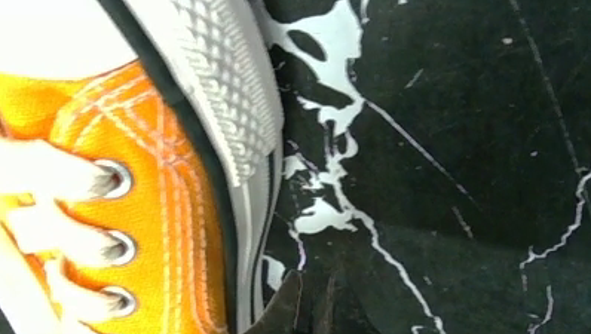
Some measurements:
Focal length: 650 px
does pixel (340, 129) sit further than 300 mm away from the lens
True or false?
False.

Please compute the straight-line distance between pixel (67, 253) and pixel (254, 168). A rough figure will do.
About 44 mm.

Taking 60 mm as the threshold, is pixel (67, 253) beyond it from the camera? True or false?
True.

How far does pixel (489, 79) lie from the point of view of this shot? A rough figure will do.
About 129 mm.

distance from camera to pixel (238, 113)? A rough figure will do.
About 136 mm.

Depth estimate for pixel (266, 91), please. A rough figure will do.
About 142 mm.

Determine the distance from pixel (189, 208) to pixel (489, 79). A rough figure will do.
About 68 mm.

